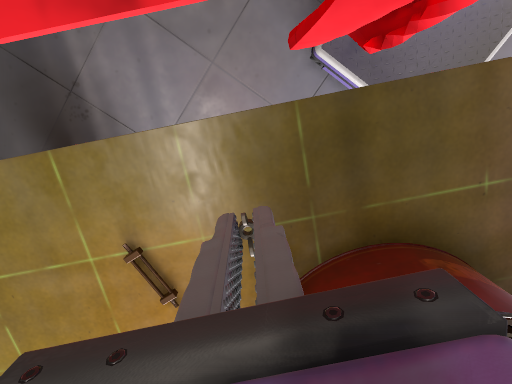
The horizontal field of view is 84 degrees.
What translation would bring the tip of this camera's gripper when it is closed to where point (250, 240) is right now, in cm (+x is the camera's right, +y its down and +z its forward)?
(0.2, 0.8, -0.6)

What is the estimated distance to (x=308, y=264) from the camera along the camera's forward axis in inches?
10.61

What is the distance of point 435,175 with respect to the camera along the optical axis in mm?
250

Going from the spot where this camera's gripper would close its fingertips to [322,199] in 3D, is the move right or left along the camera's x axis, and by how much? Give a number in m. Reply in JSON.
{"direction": "right", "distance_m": 0.064}

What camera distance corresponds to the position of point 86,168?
0.786 ft

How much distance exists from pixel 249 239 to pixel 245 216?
0.02 m

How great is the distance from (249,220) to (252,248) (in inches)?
0.71

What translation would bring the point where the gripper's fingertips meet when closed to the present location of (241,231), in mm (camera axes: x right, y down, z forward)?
(-4, 2, -5)

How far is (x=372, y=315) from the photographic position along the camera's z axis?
0.201 feet

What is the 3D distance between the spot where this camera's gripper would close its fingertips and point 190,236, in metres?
0.09

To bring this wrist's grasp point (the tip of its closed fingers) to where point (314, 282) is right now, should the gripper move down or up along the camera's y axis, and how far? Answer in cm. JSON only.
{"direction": "down", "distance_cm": 5.7}

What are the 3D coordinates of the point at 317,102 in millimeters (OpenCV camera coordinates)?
(49, -72, 231)

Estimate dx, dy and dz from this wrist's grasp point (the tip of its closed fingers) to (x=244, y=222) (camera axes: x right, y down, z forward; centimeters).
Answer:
(-0.1, -0.5, -1.6)

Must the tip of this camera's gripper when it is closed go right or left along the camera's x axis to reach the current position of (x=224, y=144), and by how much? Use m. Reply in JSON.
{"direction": "left", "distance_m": 0.021}

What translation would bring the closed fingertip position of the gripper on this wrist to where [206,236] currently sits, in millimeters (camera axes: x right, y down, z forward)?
(-39, 18, 75)

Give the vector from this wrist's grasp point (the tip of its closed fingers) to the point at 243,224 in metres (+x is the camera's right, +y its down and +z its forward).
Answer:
(-0.002, -0.003, -0.015)

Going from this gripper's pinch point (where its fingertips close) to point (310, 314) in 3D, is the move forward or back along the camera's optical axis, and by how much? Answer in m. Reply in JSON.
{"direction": "back", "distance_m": 0.119}

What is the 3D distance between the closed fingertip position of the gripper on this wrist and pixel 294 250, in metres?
0.10

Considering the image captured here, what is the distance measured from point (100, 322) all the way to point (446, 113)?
1.201 feet

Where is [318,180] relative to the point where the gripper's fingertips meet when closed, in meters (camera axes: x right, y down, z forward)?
(0.059, -0.032, 0.064)
